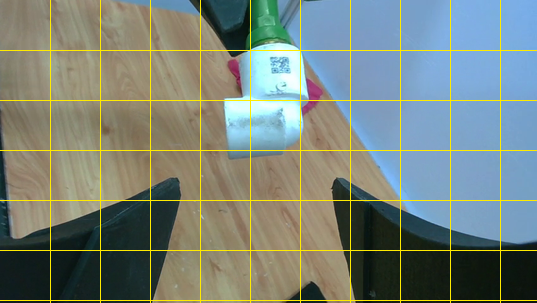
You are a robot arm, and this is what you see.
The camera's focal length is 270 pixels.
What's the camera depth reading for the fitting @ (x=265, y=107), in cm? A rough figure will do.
14 centimetres

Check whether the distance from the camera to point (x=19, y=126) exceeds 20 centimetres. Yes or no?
Yes

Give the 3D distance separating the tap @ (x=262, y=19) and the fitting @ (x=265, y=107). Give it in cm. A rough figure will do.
5 centimetres

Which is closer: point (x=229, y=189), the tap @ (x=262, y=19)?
The tap @ (x=262, y=19)

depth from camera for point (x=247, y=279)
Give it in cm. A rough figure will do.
39 centimetres

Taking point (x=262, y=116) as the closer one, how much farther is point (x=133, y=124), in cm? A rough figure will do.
30 centimetres

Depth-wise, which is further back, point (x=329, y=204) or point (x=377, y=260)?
Point (x=329, y=204)

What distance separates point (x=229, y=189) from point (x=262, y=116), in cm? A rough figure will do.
33 centimetres

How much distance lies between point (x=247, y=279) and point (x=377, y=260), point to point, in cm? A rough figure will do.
34 centimetres

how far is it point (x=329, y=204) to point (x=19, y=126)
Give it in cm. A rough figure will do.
51 centimetres

